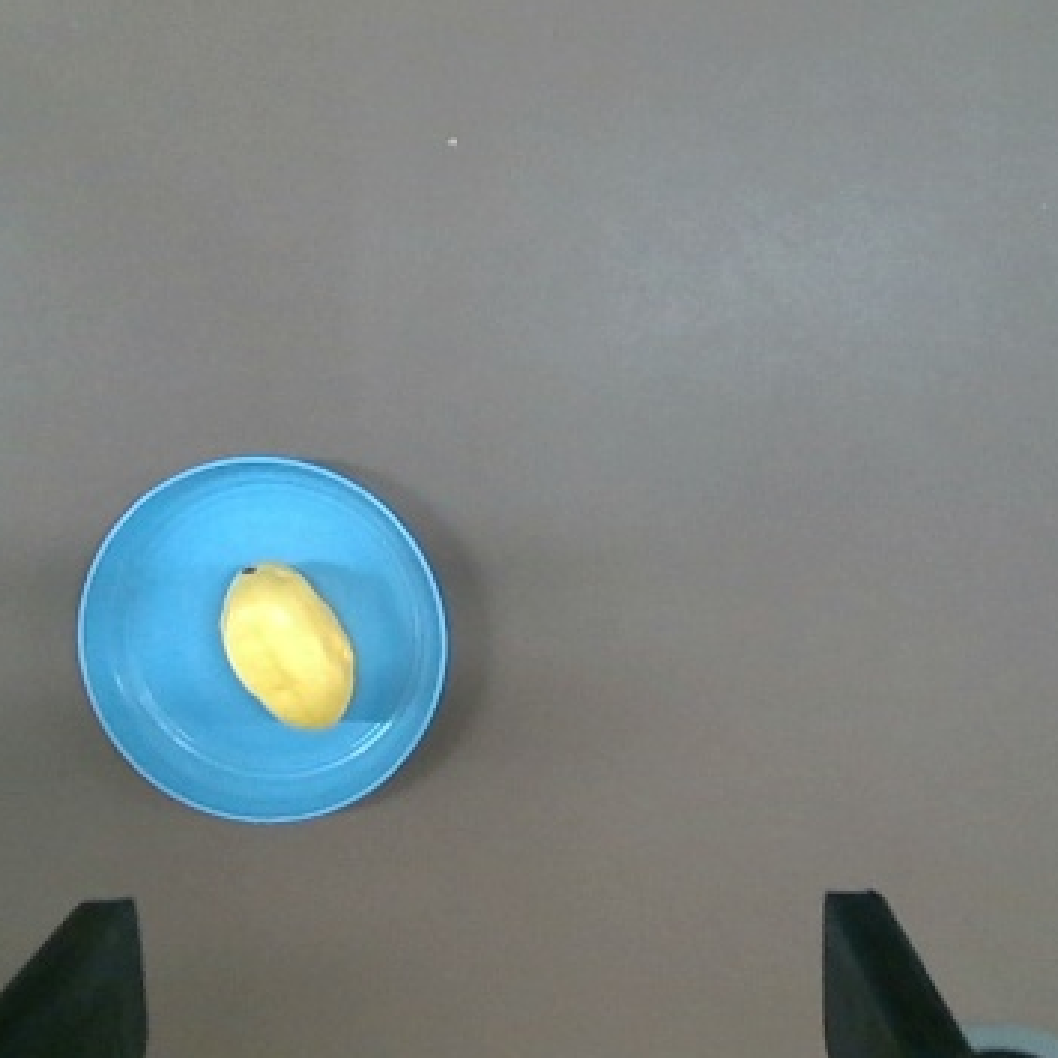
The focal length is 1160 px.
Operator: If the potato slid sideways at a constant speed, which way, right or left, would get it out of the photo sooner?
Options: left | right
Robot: left
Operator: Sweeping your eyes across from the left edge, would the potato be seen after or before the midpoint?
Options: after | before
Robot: before
